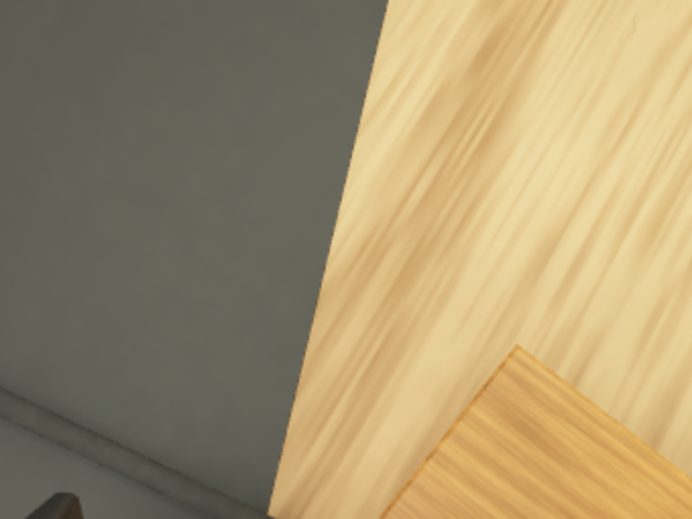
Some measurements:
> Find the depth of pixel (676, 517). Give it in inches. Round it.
6
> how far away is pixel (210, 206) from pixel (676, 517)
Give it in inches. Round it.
5
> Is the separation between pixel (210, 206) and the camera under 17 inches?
Yep
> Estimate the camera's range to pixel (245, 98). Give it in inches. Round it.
9
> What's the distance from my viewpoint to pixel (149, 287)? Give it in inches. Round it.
9
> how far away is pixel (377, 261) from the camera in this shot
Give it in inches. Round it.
9
